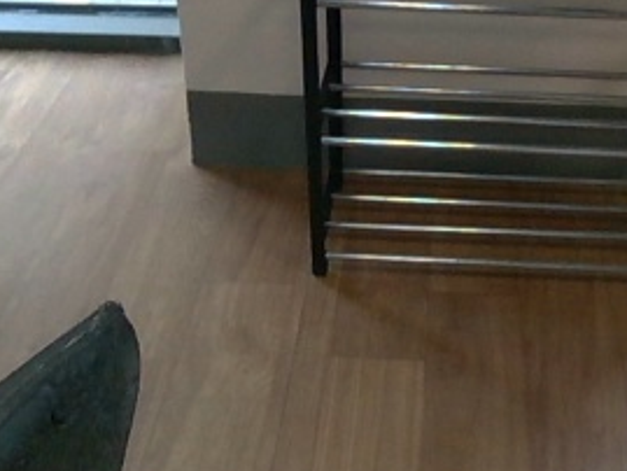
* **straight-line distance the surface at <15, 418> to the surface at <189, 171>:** 116.3 centimetres.
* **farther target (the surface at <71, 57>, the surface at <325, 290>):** The surface at <71, 57>.
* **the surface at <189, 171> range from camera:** 123.5 centimetres.
